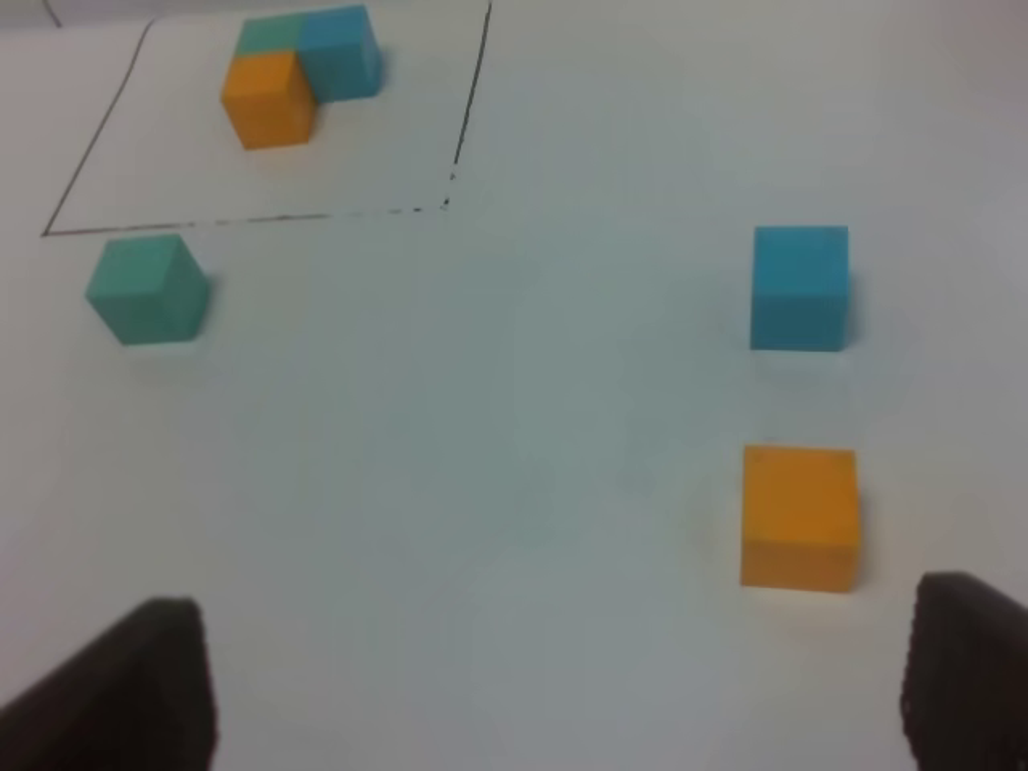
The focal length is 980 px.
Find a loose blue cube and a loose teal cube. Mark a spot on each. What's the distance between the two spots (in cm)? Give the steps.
Loose blue cube: pixel (799, 288), depth ≈ 41.5 cm
Loose teal cube: pixel (146, 288), depth ≈ 47.5 cm
Gap in the image plane ≈ 29.8 cm
Depth gap = 47.5 - 41.5 = 6.0 cm
Straight-line distance = √(gap in the image plane² + depth gap²) = √(29.8² + 6.0²) = 30.4 cm
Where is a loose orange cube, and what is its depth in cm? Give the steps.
Pixel: (799, 516)
Edges: (800, 589), (803, 448)
Size in pixels = √((803 - 800)² + (589 - 448)²) = 141 px
Actual size ≈ 5.3 cm
Distance from the camera = focal length × actual size / size in pixels = 980 × 5.3 / 141 = 36.8 cm
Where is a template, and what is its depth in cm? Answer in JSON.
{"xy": [297, 74], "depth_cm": 57.8}
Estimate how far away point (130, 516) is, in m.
0.441
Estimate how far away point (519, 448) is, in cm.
43.2
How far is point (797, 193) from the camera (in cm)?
50.4
